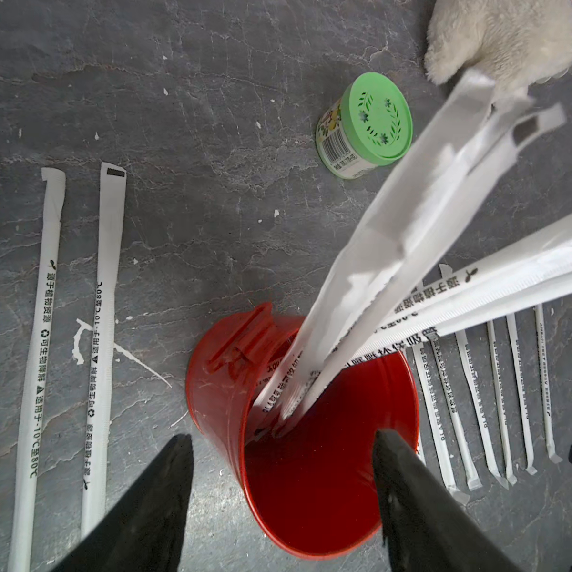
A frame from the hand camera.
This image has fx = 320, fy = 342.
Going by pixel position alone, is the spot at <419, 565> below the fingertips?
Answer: Yes.
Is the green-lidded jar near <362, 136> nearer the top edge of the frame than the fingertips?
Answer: Yes.
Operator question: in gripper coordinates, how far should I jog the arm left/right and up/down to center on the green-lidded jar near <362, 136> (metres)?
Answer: Go 0.060m right and 0.065m up.
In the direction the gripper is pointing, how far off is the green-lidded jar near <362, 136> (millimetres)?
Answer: 202mm along the approach axis.
